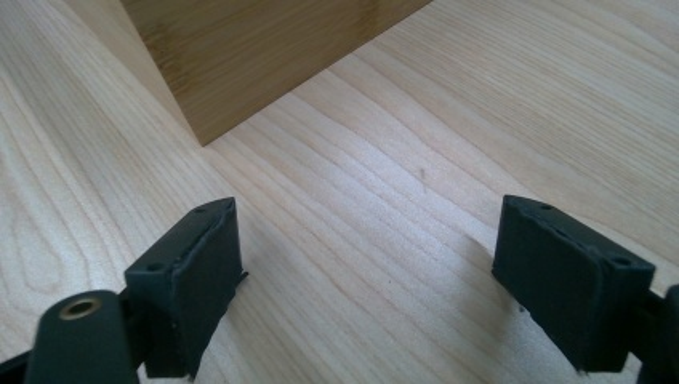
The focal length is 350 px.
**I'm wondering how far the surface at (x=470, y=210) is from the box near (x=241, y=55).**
8.8 cm.

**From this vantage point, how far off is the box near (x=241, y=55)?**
10.9 cm.

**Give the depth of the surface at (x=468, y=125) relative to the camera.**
12.8 cm.

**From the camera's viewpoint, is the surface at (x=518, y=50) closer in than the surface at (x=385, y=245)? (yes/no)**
No.

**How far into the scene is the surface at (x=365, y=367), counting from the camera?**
8.9 cm.

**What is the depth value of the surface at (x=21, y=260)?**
10.3 cm.

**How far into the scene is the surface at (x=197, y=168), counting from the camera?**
11.9 cm.

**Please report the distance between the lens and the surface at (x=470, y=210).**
11.1 cm.

